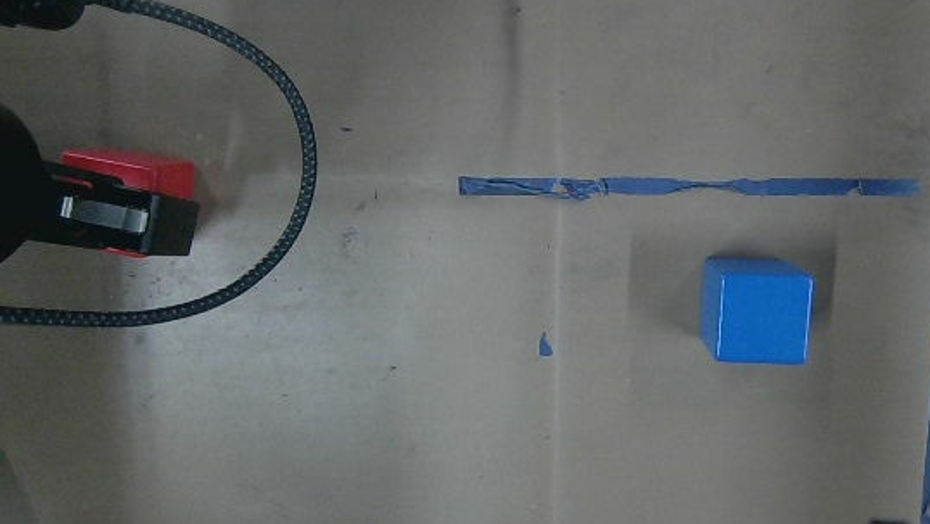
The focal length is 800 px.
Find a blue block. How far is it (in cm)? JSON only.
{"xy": [754, 298], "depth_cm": 42.0}
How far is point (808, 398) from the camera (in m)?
0.485
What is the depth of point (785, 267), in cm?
45.1
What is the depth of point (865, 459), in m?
0.491
